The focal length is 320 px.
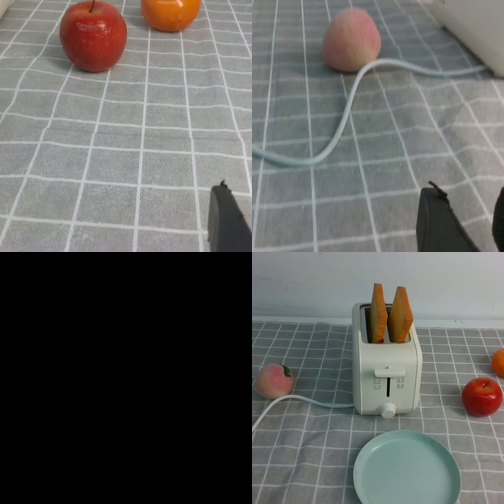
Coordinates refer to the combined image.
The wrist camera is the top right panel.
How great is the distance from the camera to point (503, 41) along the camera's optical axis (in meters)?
0.419

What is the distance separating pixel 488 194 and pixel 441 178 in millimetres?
41

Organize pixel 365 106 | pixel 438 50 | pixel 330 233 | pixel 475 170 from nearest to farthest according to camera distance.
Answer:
pixel 330 233 < pixel 475 170 < pixel 365 106 < pixel 438 50

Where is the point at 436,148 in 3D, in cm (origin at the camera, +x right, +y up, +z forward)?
(6.1, -2.4, 33.9)

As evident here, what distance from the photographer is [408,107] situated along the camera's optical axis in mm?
393

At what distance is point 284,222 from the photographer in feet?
0.818

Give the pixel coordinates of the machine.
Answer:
(502, 32)

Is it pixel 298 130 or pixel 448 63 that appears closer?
pixel 298 130

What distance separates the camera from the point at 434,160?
0.325 meters

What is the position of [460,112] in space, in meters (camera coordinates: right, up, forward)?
(0.095, 0.016, 0.382)

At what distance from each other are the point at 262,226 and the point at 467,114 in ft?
0.841

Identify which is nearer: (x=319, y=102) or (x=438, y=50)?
(x=319, y=102)

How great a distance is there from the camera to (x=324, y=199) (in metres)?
0.273

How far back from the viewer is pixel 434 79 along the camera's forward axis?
44.3cm

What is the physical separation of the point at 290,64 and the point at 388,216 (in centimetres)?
28.6

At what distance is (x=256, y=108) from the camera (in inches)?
14.36

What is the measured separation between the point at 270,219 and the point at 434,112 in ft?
0.731

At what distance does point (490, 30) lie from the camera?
0.433 metres
